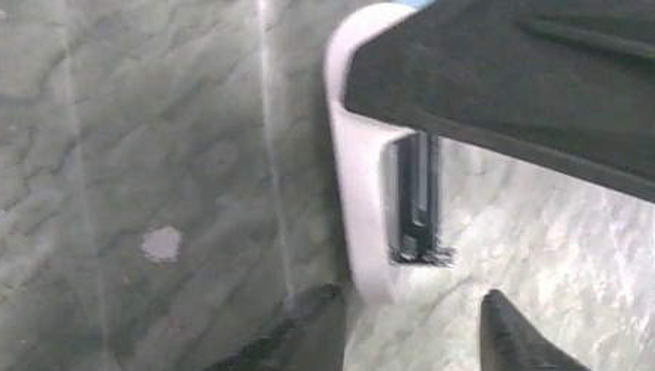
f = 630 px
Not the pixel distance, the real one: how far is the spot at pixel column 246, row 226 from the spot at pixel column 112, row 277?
~2.9 cm
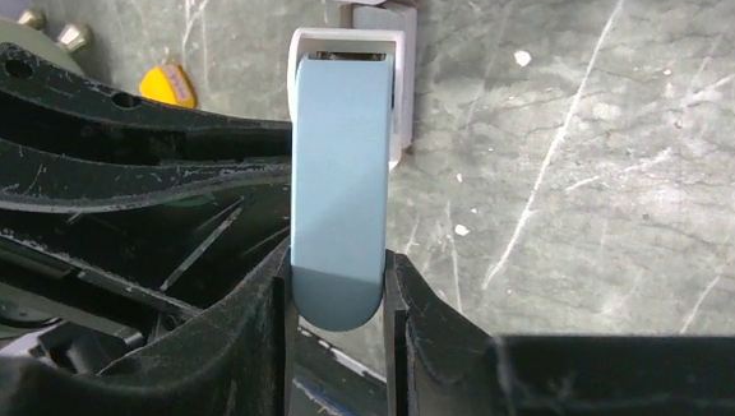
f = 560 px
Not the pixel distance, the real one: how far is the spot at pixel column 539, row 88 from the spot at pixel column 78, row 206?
~17.3 cm
